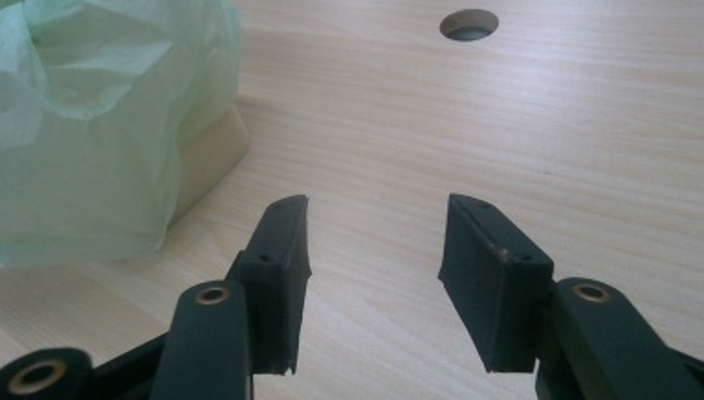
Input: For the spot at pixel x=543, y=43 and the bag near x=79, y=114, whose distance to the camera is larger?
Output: The spot at pixel x=543, y=43 lies farther out.
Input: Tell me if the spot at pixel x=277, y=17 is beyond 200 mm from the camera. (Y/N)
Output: Y
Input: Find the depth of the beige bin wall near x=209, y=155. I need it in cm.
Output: 28.1 cm or so.
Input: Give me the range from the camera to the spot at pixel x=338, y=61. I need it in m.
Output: 0.358 m.
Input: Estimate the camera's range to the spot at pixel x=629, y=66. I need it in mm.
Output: Around 285 mm.
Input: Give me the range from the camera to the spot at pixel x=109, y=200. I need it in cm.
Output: That's 21.2 cm.
